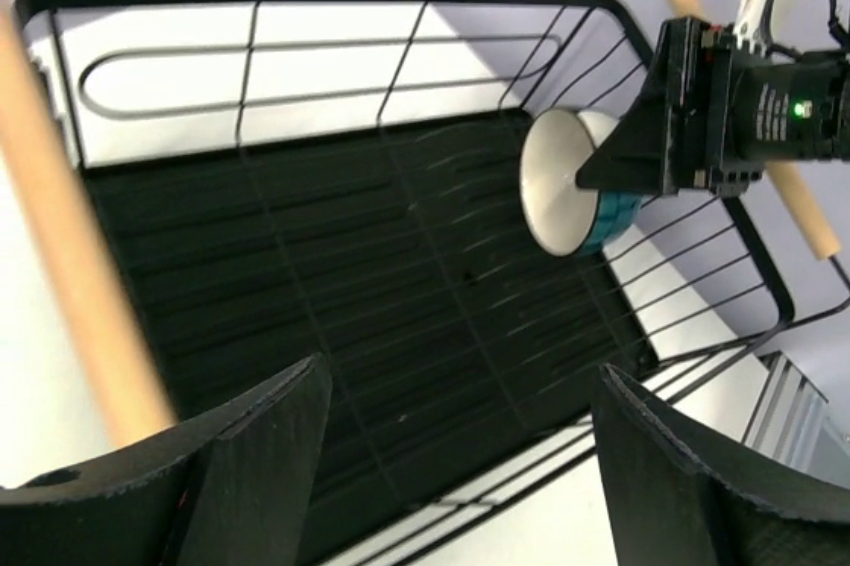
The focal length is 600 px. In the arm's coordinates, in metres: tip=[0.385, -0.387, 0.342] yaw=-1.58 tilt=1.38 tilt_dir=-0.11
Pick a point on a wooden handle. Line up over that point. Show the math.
Wooden handle: pixel (107, 334)
Going straight down, the gripper lands at: (269, 512)
Offset right in the picture ≈ -0.088 m
Offset up in the picture ≈ 0.024 m
Picture right, in the arm's axes = (cos(yaw), sin(yaw)) = (cos(-1.58), sin(-1.58)) = (-0.009, -1.000)
Picture up, in the arm's axes = (-sin(yaw), cos(yaw)) = (1.000, -0.009)
Move = offset right · picture right + offset up · picture up = -0.088 · (-0.009, -1.000) + 0.024 · (1.000, -0.009) = (0.025, 0.088) m
Target = tip + move = (0.385, -0.387) + (0.025, 0.088) = (0.410, -0.299) m
Distance to move = √(0.025² + 0.088²) = 0.091 m
Already lined up (within 0.02 m)? 0.091 ≥ 0.02, so no
